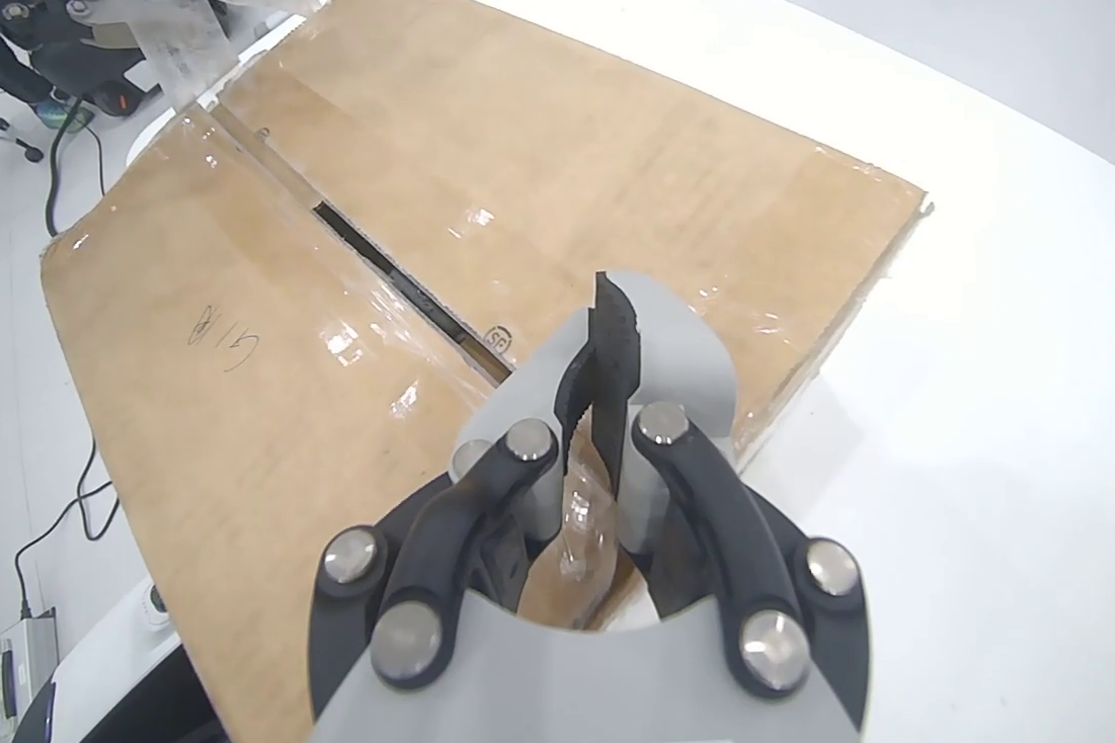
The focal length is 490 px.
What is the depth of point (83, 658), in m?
0.593
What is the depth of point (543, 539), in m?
0.087
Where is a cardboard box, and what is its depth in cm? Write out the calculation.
Pixel: (266, 395)
Edge pixels: (129, 522), (711, 98)
Apparent size = sqrt((711 - 129)^2 + (522 - 98)^2) = 720 px
True size ≈ 24.5 cm
Depth = focal length * true size / apparent size = 490 * 24.5 / 720 = 16.7 cm
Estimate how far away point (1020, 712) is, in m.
0.198
